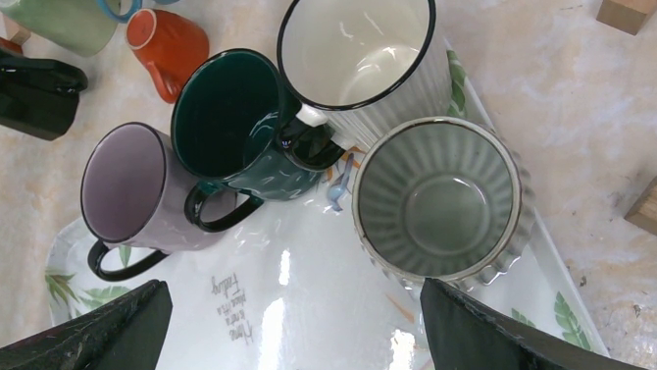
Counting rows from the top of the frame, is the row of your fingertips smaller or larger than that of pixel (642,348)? Smaller.
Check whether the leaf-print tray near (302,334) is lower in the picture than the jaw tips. Yes.
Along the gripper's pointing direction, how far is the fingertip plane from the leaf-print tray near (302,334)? 67 millimeters.
